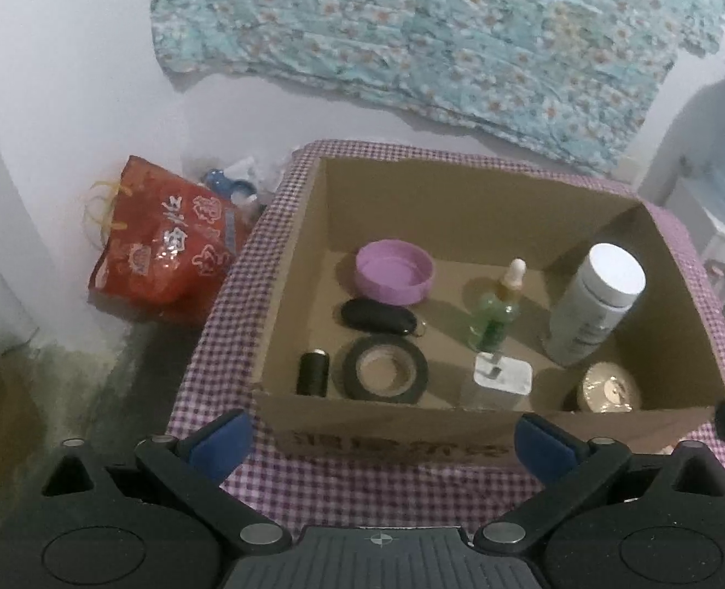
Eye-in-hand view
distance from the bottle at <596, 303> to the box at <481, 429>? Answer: 13.1 cm
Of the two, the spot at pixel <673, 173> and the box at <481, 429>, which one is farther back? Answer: The spot at pixel <673, 173>
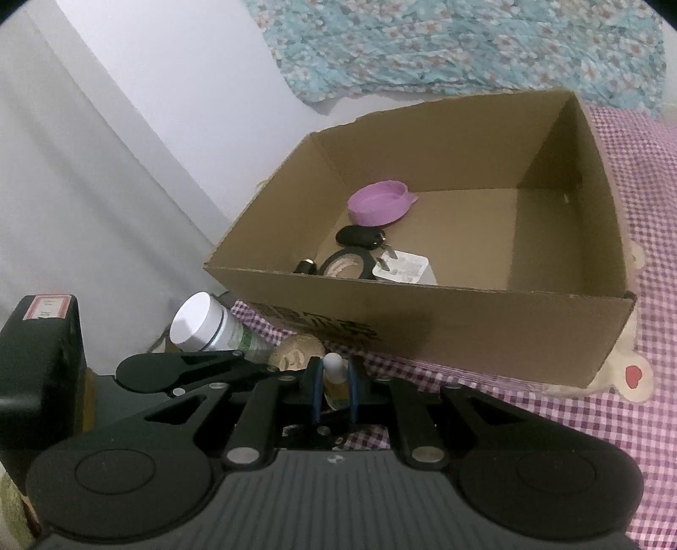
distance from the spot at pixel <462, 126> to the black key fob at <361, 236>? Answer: 15.7 cm
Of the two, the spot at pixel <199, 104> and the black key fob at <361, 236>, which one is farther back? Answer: The spot at pixel <199, 104>
